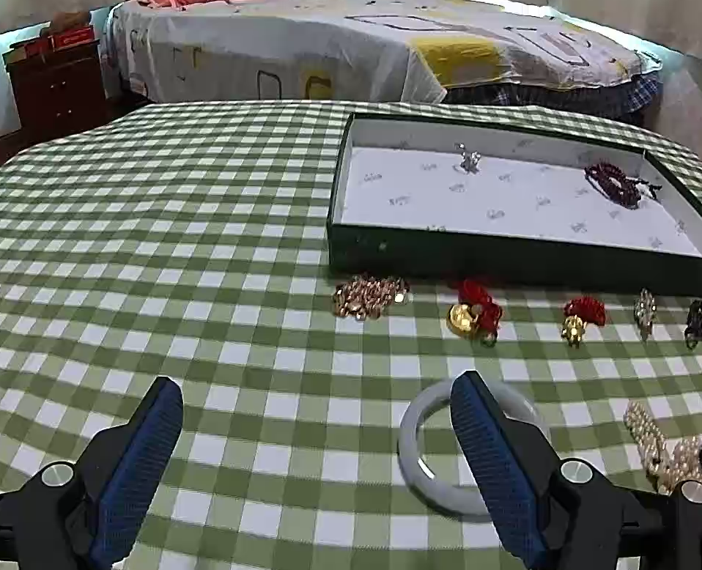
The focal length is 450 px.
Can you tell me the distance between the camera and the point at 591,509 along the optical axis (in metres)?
0.065

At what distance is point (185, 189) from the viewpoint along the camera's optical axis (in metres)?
0.361

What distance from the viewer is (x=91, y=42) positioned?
1.594 metres

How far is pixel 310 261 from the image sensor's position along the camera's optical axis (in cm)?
28.9

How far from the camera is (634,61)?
48.68 inches

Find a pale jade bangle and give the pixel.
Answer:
(421, 454)

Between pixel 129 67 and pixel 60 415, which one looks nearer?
pixel 60 415

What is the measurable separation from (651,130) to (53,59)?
265.4cm

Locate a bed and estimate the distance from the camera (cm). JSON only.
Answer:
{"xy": [348, 33], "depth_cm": 70.2}

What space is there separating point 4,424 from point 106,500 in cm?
17.2

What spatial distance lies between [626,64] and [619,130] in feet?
3.059

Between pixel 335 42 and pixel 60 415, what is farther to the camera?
pixel 335 42

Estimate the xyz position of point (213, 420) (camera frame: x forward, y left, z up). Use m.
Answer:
(0.193, 0.062, -0.063)

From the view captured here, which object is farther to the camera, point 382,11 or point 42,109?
point 42,109

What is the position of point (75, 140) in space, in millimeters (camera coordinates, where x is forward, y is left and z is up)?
(474, 348, 183)

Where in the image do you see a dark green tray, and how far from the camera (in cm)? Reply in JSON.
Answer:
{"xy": [525, 255], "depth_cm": 25.8}

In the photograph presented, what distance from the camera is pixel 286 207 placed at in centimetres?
34.1

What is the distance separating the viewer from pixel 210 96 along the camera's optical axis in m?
1.165

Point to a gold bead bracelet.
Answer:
[369,295]

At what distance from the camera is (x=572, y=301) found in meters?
0.255

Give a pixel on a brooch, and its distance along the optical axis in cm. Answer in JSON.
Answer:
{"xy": [645, 309], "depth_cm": 24.9}

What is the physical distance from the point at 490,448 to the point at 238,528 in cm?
11.3

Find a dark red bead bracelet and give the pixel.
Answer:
(615,182)
